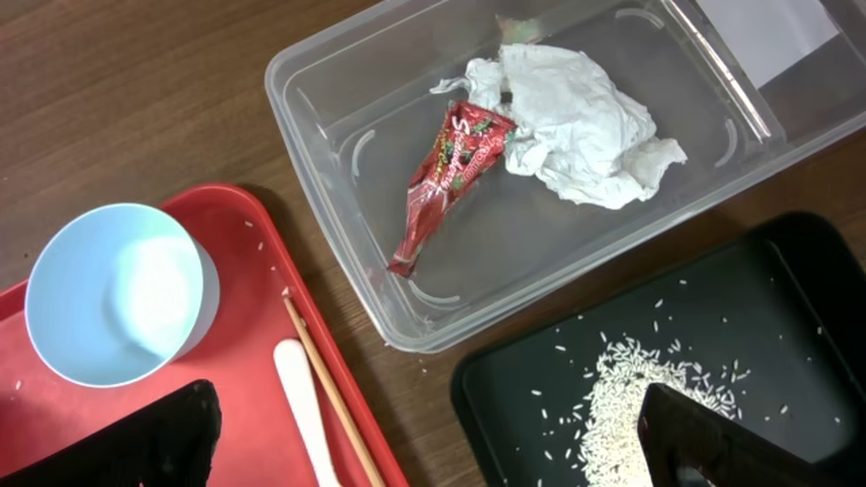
<question>you're the gripper. is the black tray @ [774, 288] less than 60 cm from your fingertips?</question>
<answer>Yes.</answer>
<question>Is the red wrapper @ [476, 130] to the gripper's left or to its right?</question>
<answer>Right.</answer>
<question>Is the target, the white tissue @ [587, 146], left or right of where the fingers are?</question>
<answer>Right.</answer>
<question>The red wrapper: how far in front of the fingers, along the direction the hand points in centimeters?</question>
<answer>About 25.0 cm.</answer>
<question>Determine the vertical component, in the gripper camera image, of the white tissue @ [587, 146]'s offset from the gripper's pointing line. Measure in centimeters.</question>
<answer>Up by 1.2 cm.</answer>
<question>How much more must the gripper move forward for its fingers to be level with the white tissue @ [587, 146] in centimeters?</question>
<answer>About 20.3 cm.</answer>
